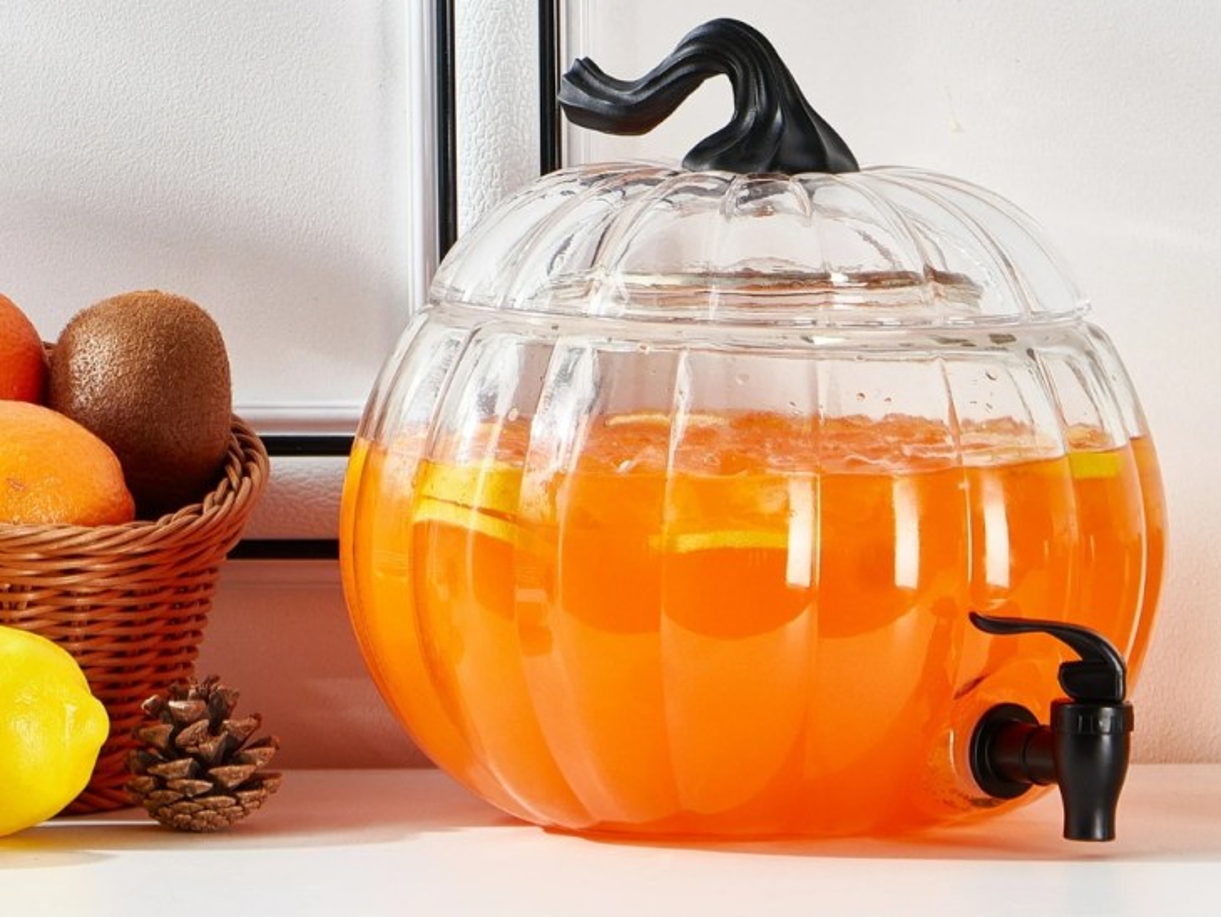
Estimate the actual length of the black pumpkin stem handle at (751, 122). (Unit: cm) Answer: 9.4cm
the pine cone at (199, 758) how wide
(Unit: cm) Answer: 4.8cm
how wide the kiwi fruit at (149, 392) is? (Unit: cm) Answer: 5.2cm
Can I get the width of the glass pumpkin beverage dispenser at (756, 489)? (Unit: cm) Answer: 24.0cm
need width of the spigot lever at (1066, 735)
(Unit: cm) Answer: 4.6cm
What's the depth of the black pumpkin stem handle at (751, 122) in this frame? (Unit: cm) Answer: 84.0cm
